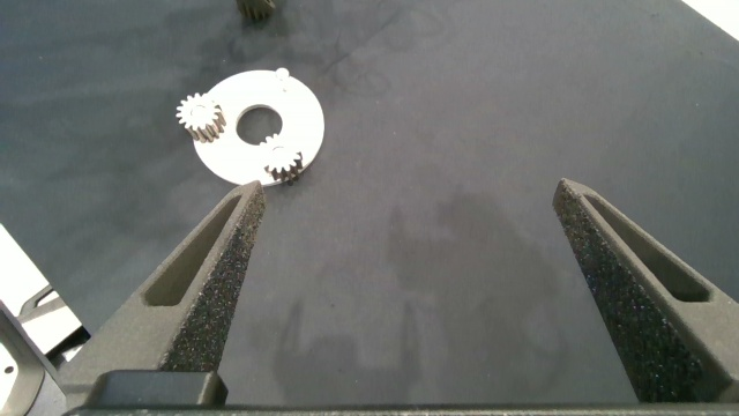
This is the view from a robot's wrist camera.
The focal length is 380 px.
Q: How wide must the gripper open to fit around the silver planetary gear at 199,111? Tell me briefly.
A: Edge to edge, the silver planetary gear at 199,111 spans 47 mm.
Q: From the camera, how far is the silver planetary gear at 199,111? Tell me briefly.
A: The z-distance from the camera to the silver planetary gear at 199,111 is 382 mm.
